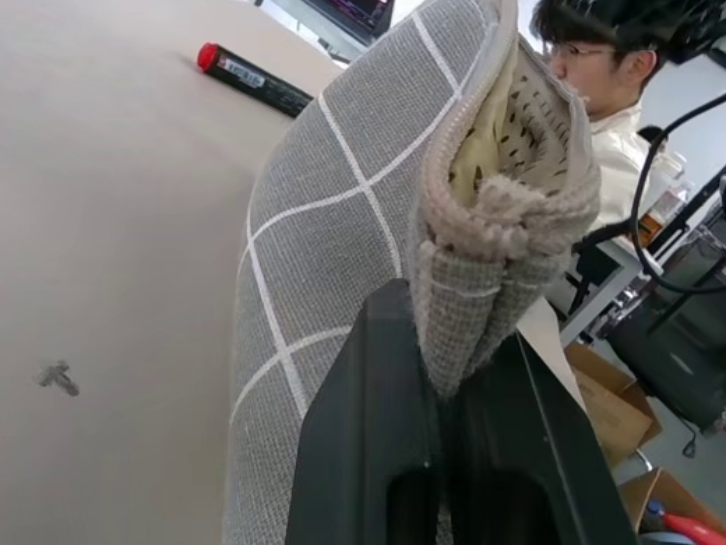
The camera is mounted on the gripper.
Estimate the distance from the camera to pixel column 319, row 312.
Options: 2.8 inches | 4.5 inches | 1.8 inches
-> 4.5 inches
Estimate the distance from the camera to pixel column 172, row 194.
Options: 17.1 inches | 11.5 inches | 7.8 inches
-> 7.8 inches
Estimate the distance from the camera to pixel column 319, row 190.
Options: 3.0 inches | 5.3 inches
-> 5.3 inches
Estimate the distance from the camera to pixel column 420, row 351.
Options: 2.6 inches | 1.6 inches
-> 2.6 inches
Estimate the distance from the camera to pixel column 278, row 359.
Options: 3.0 inches | 4.4 inches | 2.1 inches | 1.5 inches
-> 4.4 inches
